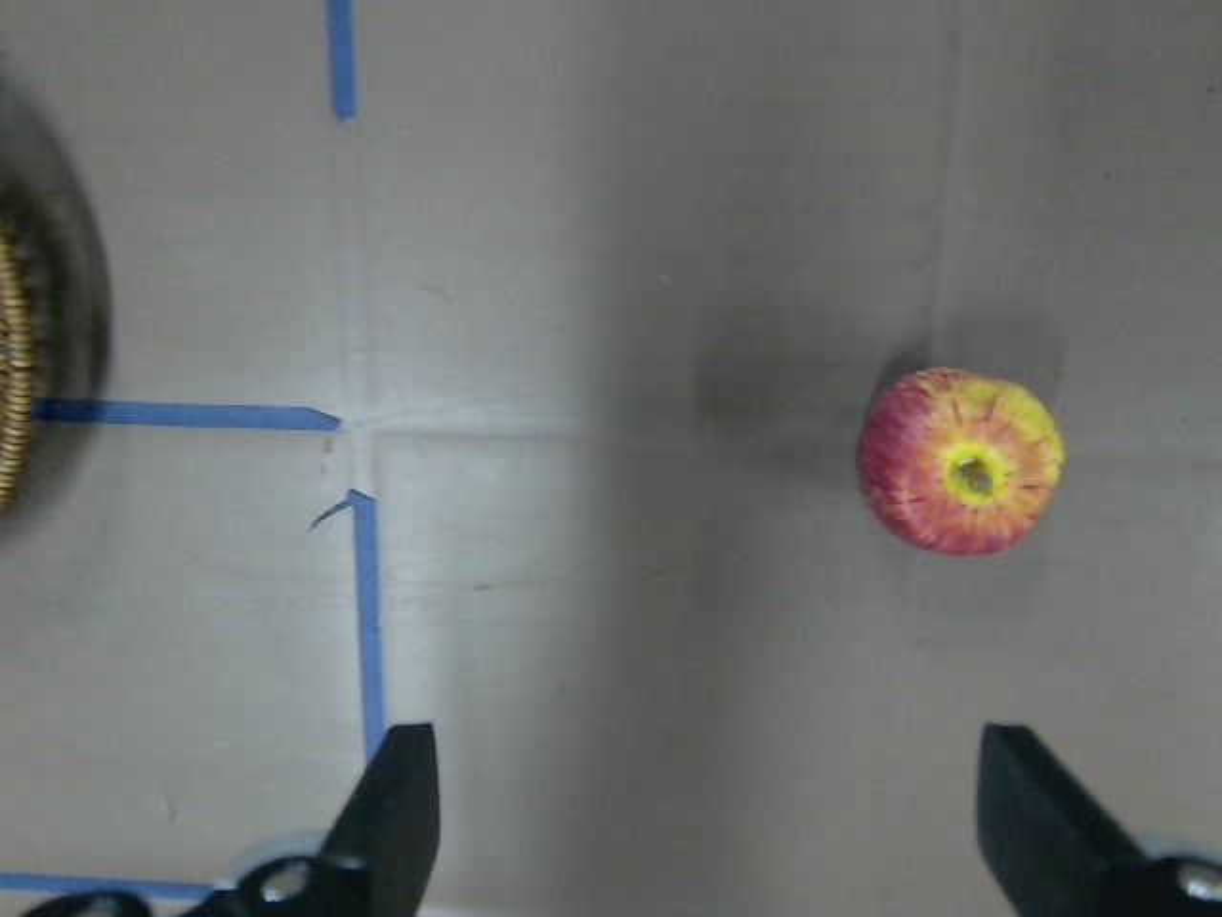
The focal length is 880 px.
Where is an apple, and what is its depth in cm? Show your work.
Position in the image: (961, 453)
Edges: (861, 434), (1052, 489)
Size in pixels = √((1052 − 861)² + (489 − 434)²) = 199 px
Actual size ≈ 7.4 cm
Depth = focal length × actual size / size in pixels = 880 × 7.4 / 199 = 32.7 cm
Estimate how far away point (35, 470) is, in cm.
40.2
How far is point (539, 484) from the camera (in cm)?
40.6
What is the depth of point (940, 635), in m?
0.417
